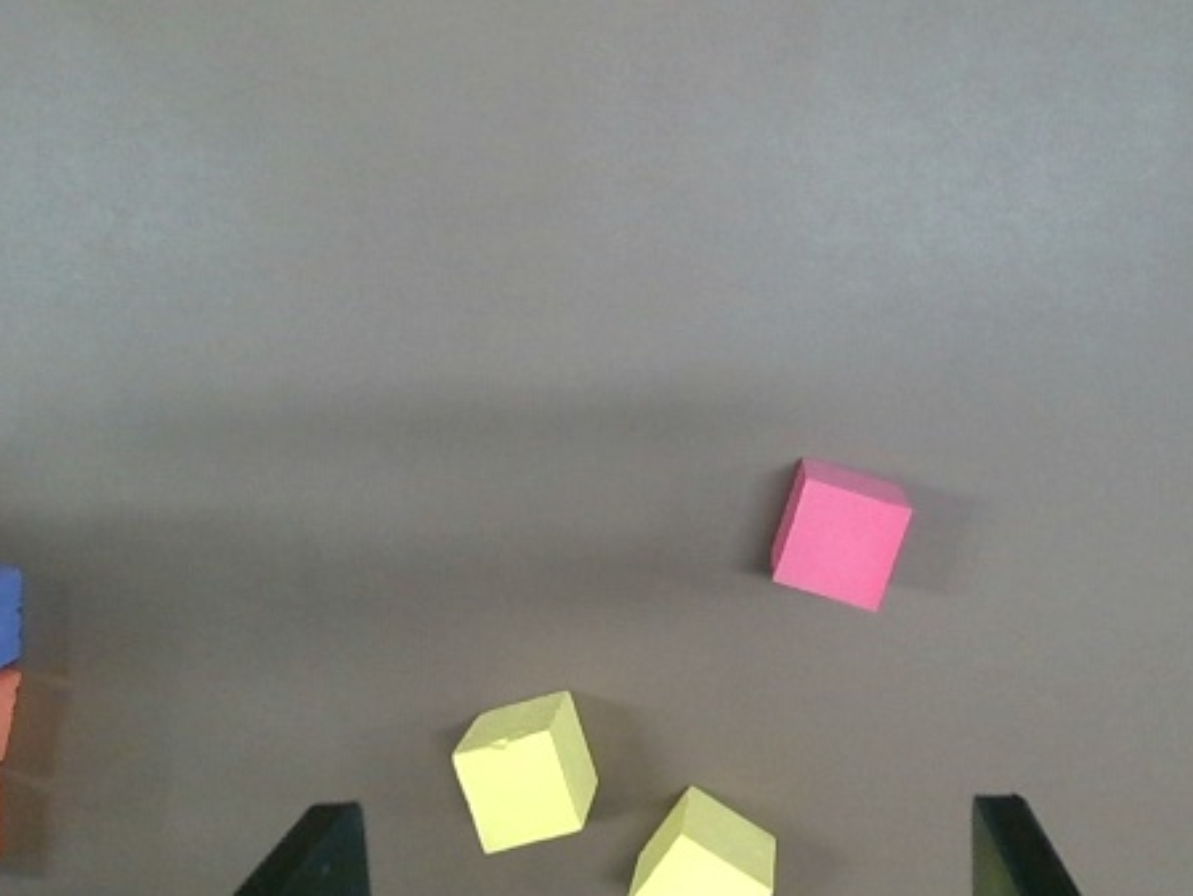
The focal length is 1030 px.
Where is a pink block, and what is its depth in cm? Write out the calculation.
Position in the image: (848, 517)
Edges: (822, 593), (860, 474)
Size in pixels = sqrt((860 - 822)^2 + (593 - 474)^2) = 125 px
Physical size: about 6.8 cm
Depth = focal length * physical size / size in pixels = 1030 * 6.8 / 125 = 56.0 cm
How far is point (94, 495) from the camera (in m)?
0.620
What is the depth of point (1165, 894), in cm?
63.3
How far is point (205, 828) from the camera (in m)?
0.651
